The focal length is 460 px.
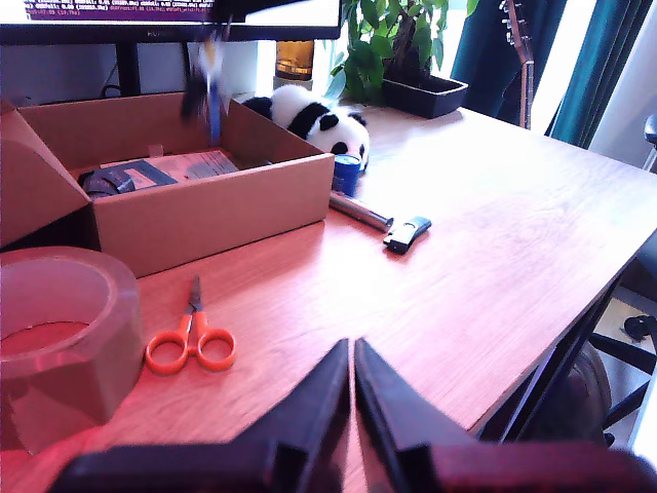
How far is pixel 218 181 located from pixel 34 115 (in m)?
0.213

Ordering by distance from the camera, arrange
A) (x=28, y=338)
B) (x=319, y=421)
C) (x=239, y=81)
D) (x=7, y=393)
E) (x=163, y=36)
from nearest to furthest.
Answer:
(x=319, y=421), (x=7, y=393), (x=28, y=338), (x=163, y=36), (x=239, y=81)

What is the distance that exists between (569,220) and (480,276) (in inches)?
7.54

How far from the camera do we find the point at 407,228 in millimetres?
434

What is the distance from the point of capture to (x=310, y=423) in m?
0.086

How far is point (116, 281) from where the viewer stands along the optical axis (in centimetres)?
26.2

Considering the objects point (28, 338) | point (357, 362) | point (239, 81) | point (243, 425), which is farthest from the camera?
point (239, 81)

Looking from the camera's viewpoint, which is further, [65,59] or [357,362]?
[65,59]

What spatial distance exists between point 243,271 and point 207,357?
9.9cm

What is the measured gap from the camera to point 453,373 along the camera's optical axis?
0.305m

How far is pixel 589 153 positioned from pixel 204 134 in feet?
1.952

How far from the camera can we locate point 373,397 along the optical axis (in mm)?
96

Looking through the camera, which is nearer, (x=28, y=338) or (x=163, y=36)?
(x=28, y=338)

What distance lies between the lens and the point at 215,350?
29.3 centimetres

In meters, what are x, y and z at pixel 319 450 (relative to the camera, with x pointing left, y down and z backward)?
(0.004, 0.034, -0.082)

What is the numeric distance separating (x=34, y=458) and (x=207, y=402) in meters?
0.083

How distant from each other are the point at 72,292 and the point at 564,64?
1533 millimetres

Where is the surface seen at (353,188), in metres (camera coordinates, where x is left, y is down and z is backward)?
(-0.014, -0.071, -0.488)

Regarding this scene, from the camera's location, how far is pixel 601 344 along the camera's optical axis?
1.283 m

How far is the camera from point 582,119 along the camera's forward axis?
1437 mm

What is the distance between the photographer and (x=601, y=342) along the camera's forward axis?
50.50 inches

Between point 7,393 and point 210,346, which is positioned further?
point 210,346

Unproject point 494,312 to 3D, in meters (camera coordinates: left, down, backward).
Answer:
(-0.121, 0.045, -0.366)
